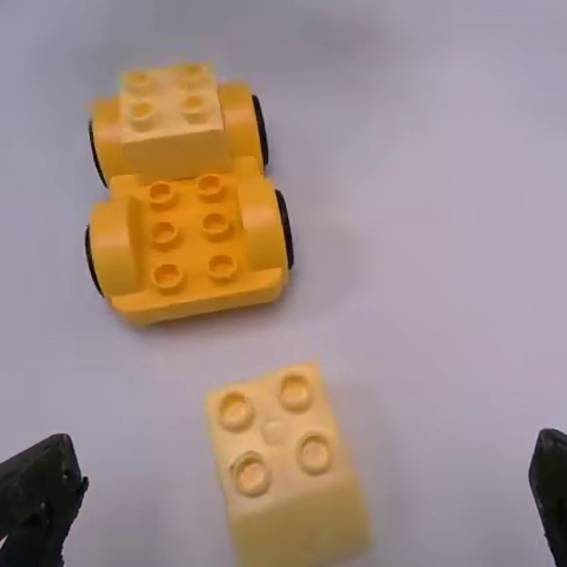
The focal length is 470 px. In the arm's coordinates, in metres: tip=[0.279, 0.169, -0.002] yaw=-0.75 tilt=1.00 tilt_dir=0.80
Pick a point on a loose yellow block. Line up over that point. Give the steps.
Loose yellow block: pixel (293, 501)
Where the gripper would land: (304, 475)
Offset right in the image ≈ -0.002 m
Offset up in the image ≈ -0.006 m
Image right, in the arm's axes = (cos(yaw), sin(yaw)) = (cos(-0.75), sin(-0.75)) = (0.732, -0.682)
Image up, in the arm's axes = (-sin(yaw), cos(yaw)) = (0.682, 0.732)
Move = offset right × image right + offset up × image up = -0.002 × (0.732, -0.682) + (-0.006) × (0.682, 0.732) = (-0.006, -0.003) m
New position = tip + move = (0.279, 0.169) + (-0.006, -0.003) = (0.273, 0.166) m
Length of the move = √((-0.006)² + (-0.003)²) = 0.007 m
Lined up before moving (within 0.02 m)? 0.007 < 0.02, so yes
